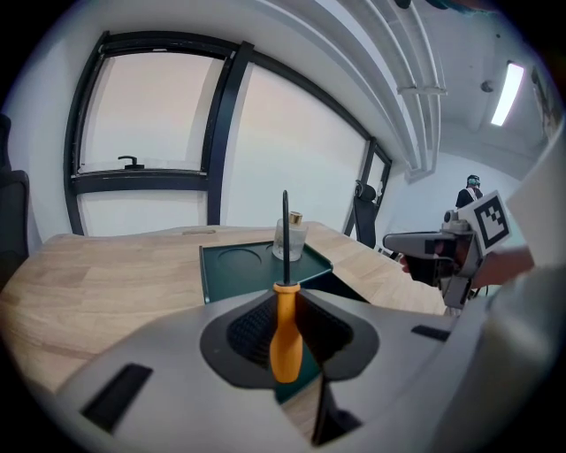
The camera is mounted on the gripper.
The screwdriver at (285,341) is at a depth of 3.8 in.
The bottle at (294,236) is at a depth of 9.8 in.
The spot at (257,156) is at a depth of 31.2 in.
